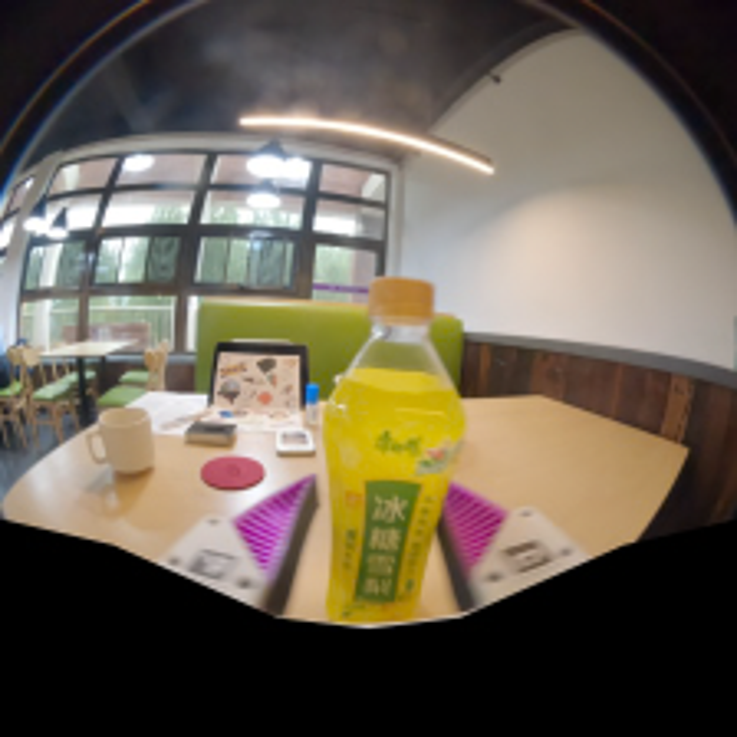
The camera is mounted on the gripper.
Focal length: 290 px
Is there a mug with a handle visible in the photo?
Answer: Yes, a mug with a handle is visible.
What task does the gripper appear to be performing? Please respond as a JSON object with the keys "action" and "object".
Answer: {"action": "grasping or positioning around", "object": "drink bottle"}
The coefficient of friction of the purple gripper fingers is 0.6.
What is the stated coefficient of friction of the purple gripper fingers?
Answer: It is 0.6.
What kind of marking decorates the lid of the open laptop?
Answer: The lid is decorated with several assorted stickers.
If I'm looking through this camera, how far away is the spot at (577,462)? Round it.
Answer: 0.4 metres
